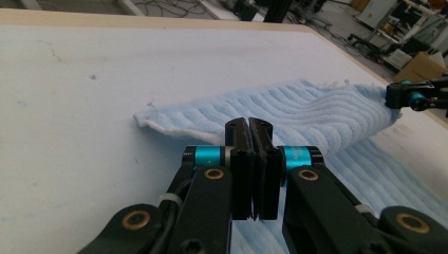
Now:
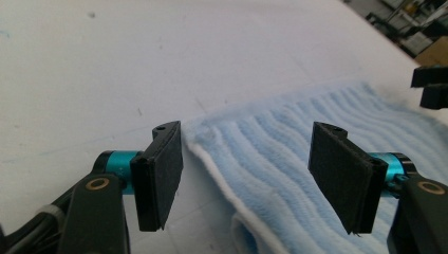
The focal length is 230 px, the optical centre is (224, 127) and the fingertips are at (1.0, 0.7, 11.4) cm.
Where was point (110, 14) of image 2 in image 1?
[108, 74]
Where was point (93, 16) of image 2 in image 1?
[94, 78]
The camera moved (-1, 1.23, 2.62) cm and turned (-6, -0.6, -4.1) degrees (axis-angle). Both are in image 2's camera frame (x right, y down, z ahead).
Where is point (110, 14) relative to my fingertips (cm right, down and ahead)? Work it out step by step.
Same point in image 1: (108, 74)
Lens distortion: small
Without the rotation = (108, 74) rotated by (6, 0.6, 4.1) degrees = (112, 40)
Shift in y = 40 - 14 = 26 px
Pixels from centre = 40 - 127 = -87 px
Depth = (focal length * move down - pixels from centre * move ahead) / shift = (230 * 1.23 - (-87) * 2.62) / 26 = (282.9 - (-227.94)) / 26 = 510.84 / 26 = 19.6 cm
Right of the camera = (x - centre x) * depth / focal length = (110 - 224) * 19.6 / 230 = -9.7 cm
Down from the camera = (y - centre y) * depth / focal length = (14 - 127) * 19.6 / 230 = -9.6 cm
From the fingertips = (right, down, depth) - fingertips = (-9.7, -9.6, 19.6) - (1.0, 0.7, 11.4) = (-10.7, -10.3, 8.2) cm
Between the fingers? no
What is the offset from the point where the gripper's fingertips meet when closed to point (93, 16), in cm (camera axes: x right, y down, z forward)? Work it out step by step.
Same point in image 1: (94, 78)
Lens distortion: small
Without the rotation = (94, 78) rotated by (6, 0.6, 4.1) degrees = (98, 43)
Shift in y = 43 - 16 = 27 px
Pixels from centre = 43 - 127 = -84 px
Depth = (focal length * move down - pixels from centre * move ahead) / shift = (230 * 1.23 - (-84) * 2.62) / 27 = (282.9 - (-220.08)) / 27 = 502.98 / 27 = 18.6 cm
Right of the camera = (x - centre x) * depth / focal length = (93 - 224) * 18.6 / 230 = -10.6 cm
Down from the camera = (y - centre y) * depth / focal length = (16 - 127) * 18.6 / 230 = -9.0 cm
From the fingertips = (right, down, depth) - fingertips = (-10.6, -9.0, 18.6) - (1.0, 0.7, 11.4) = (-11.6, -9.7, 7.2) cm
Between the fingers? no
